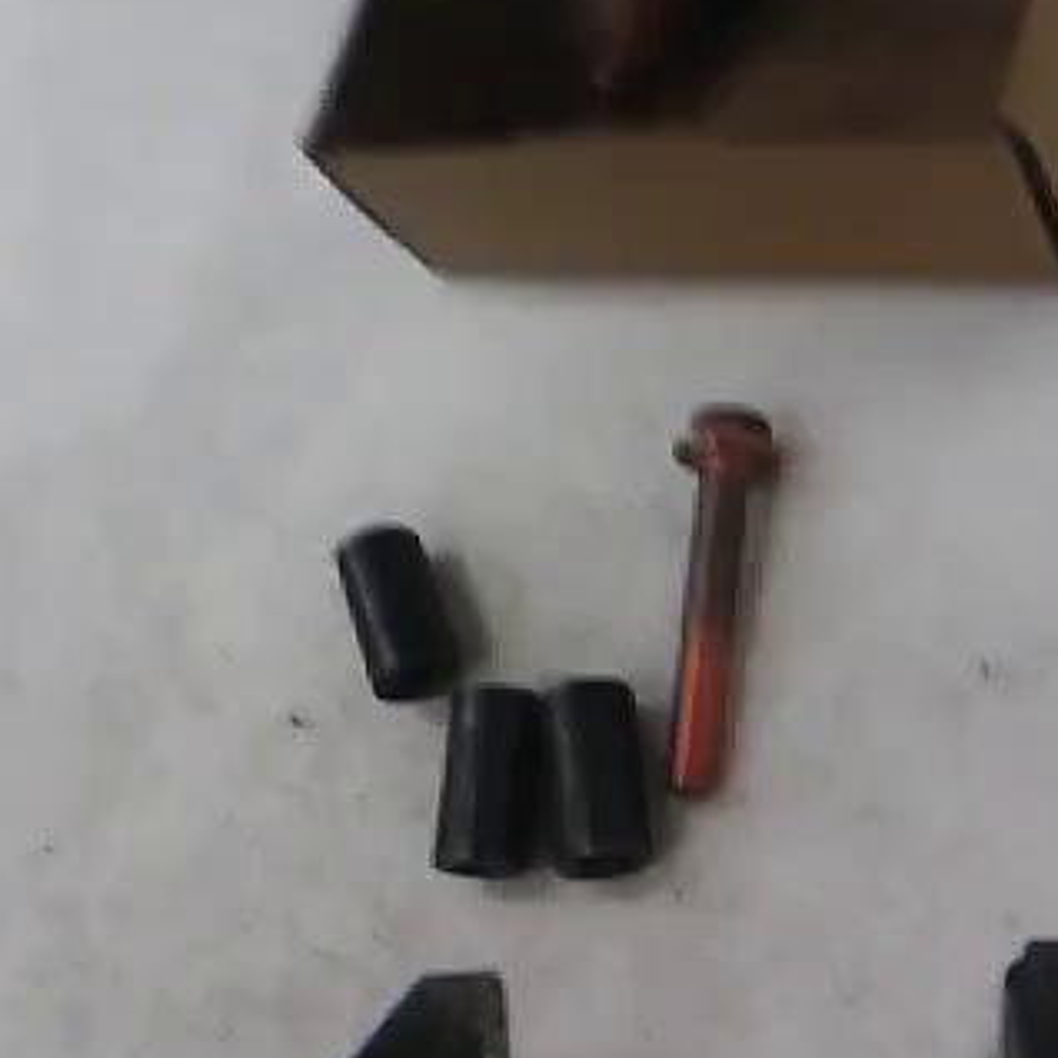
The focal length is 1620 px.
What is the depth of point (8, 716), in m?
0.368
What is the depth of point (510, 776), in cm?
29.9
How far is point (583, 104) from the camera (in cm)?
36.9
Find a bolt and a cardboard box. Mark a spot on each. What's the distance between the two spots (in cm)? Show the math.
Bolt: at (730, 444), depth ≈ 30.8 cm
Cardboard box: at (973, 21), depth ≈ 33.4 cm
Gap in the image plane ≈ 10.1 cm
Depth gap = 33.4 - 30.8 = 2.6 cm
Distance = √(gap in the image plane² + depth gap²) = √(10.1² + 2.6²) = 10.4 cm
